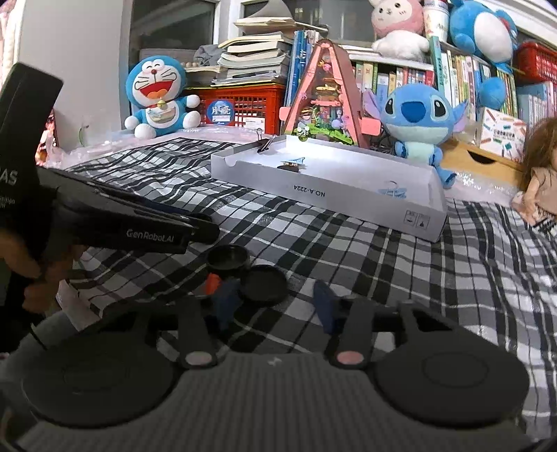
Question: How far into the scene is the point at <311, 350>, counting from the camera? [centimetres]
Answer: Roughly 13.2 cm

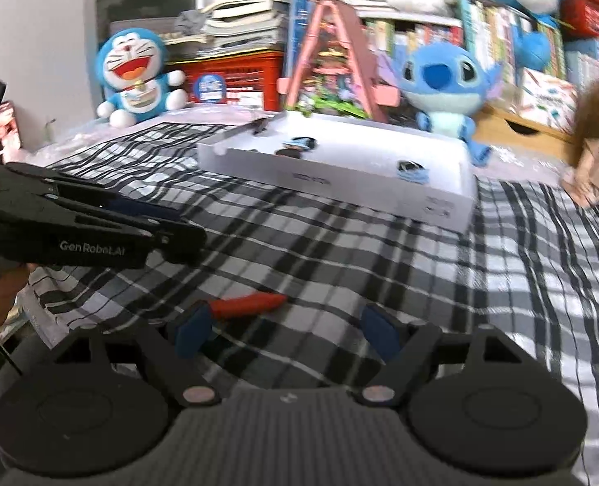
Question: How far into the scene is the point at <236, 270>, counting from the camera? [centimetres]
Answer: Roughly 20.5 cm

